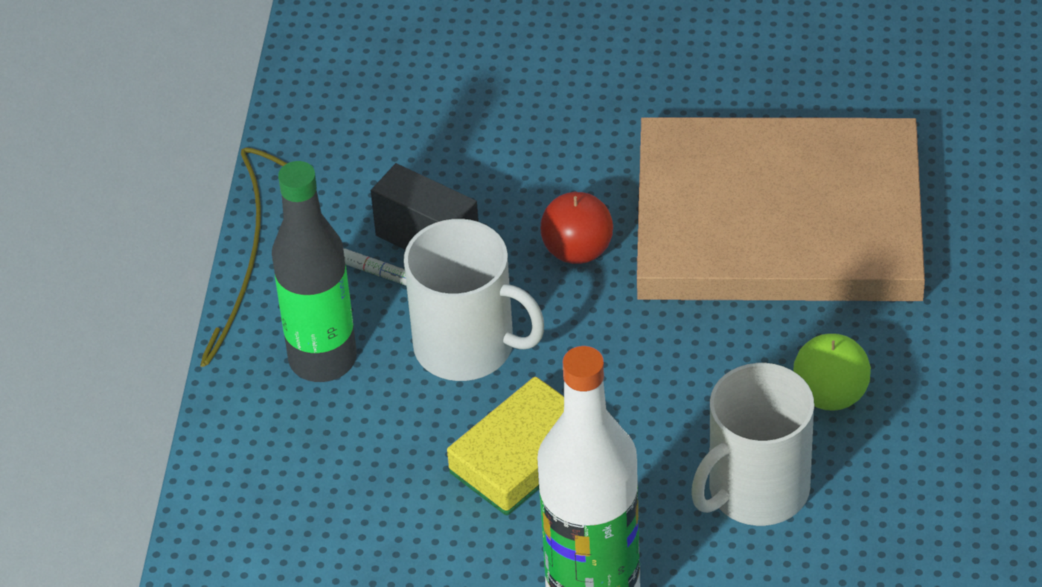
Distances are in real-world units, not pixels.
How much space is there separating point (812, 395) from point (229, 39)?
176.7 centimetres

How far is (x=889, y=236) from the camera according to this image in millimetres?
2737

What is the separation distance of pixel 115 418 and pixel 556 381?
115.1cm

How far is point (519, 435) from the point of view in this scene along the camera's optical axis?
8.550 feet

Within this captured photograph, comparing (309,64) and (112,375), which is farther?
(112,375)

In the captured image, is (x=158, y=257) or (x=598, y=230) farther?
(x=158, y=257)

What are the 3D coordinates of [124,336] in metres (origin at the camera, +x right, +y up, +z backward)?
(-0.482, -0.052, -3.796)

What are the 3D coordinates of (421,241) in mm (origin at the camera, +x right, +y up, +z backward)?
(-85, 44, -2660)

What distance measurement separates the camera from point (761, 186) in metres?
2.782

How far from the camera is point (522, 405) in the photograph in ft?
8.618

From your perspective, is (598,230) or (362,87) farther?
(362,87)

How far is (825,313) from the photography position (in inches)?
107.16

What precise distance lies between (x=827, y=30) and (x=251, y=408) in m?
0.680

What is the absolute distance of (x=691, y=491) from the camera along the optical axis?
2527mm

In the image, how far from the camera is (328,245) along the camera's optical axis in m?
2.588

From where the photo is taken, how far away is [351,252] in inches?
109.24

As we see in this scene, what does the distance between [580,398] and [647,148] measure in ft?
1.794

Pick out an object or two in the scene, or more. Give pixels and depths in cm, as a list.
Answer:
- bottle (312, 281): 259.6 cm
- sponge (507, 447): 259.8 cm
